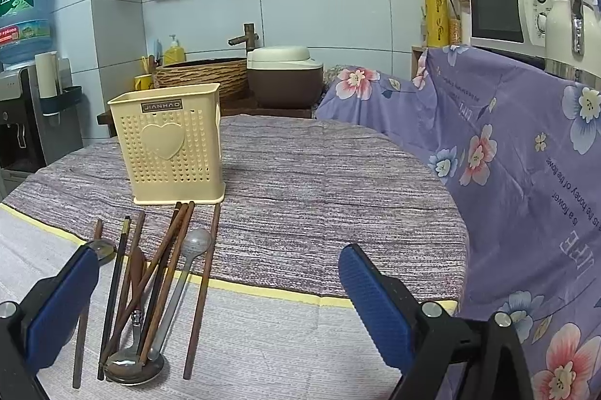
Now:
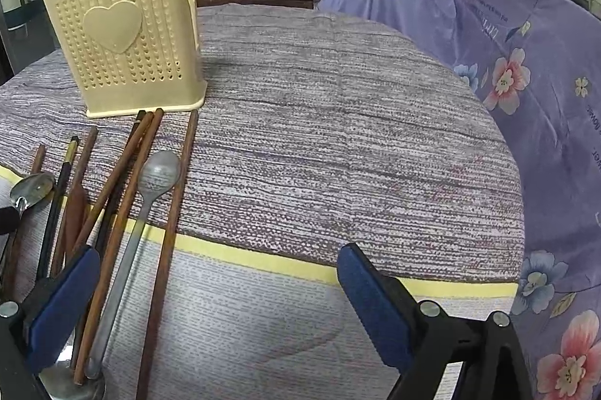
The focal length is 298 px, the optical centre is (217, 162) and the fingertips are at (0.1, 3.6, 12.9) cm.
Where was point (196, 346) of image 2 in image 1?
[223, 338]
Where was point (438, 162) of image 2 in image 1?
[392, 230]
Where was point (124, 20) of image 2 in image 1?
[171, 136]
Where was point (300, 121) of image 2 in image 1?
[292, 210]
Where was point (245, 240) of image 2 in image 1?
[253, 281]
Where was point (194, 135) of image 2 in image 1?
[218, 220]
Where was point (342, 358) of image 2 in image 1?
[317, 344]
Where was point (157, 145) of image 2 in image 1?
[192, 226]
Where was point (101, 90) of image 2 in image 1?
[149, 184]
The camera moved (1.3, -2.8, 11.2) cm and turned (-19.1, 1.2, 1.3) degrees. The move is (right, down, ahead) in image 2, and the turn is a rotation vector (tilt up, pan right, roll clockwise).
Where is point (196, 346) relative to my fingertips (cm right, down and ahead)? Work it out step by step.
Same point in image 1: (223, 338)
Lens distortion: large, but it has little effect on this depth
Without the rotation = (223, 338) rotated by (19.1, -1.2, -1.3) degrees = (219, 222)
Parallax in y = 222 - 346 = -124 px
Pixels from centre = 222 - 162 = 60 px
Depth = (focal length * move down - pixels from centre * move ahead) / parallax = (298 * (-2.8) - 60 * 11.2) / (-124) = (-834.4 - 672) / (-124) = -1506.4 / (-124) = 12.1 cm
Right of the camera ~ -1.0 cm
Down from the camera ~ 8.7 cm
Offset = (right, down, depth) - fingertips = (-1.0, 8.7, 12.1) - (0.1, 3.6, 12.9) = (-1.1, 5.1, -0.8) cm
Between the fingers? no
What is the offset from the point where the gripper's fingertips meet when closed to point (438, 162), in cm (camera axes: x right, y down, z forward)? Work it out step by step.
Same point in image 1: (392, 230)
Lens distortion: too large to triangulate
Depth ~ 19.9 cm
Right of the camera ~ 18.5 cm
Down from the camera ~ 0.0 cm
Offset = (right, down, depth) - fingertips = (18.5, 0.0, 19.9) - (0.1, 3.6, 12.9) = (18.4, -3.6, 7.0) cm
Between the fingers? no
